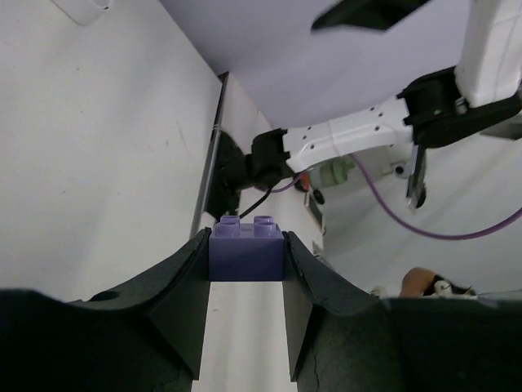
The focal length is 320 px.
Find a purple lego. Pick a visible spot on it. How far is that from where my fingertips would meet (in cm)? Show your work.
Where the fingertips would meet: at (247, 236), depth ≈ 14.9 cm
Purple lego: at (246, 249), depth ≈ 13.0 cm
Forward = object depth - fingertip depth = 13.0 - 14.9 = -1.9 cm
Right of the fingertips ≈ 0.1 cm
Down from the fingertips ≈ 0.3 cm
Distance = sqrt(forward^2 + right^2 + down^2) = sqrt((-1.9)^2 + 0.1^2 + 0.3^2) = 1.9 cm
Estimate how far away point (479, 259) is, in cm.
143.9
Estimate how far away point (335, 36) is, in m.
0.675
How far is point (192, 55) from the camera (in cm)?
63.7
